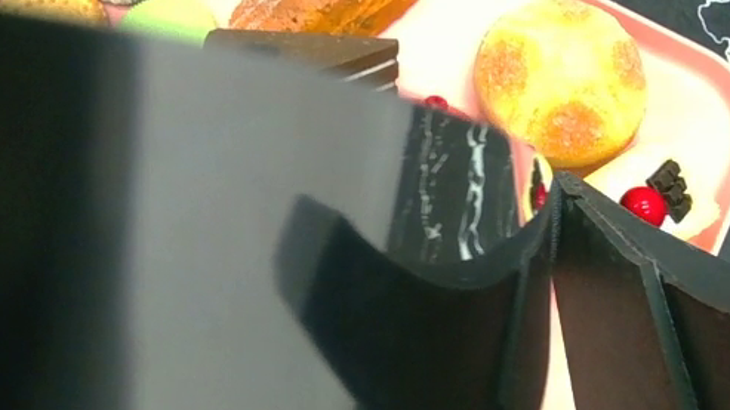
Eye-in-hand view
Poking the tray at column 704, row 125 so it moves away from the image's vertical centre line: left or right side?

left

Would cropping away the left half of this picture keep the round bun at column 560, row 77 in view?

yes

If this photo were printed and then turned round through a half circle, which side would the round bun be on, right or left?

left

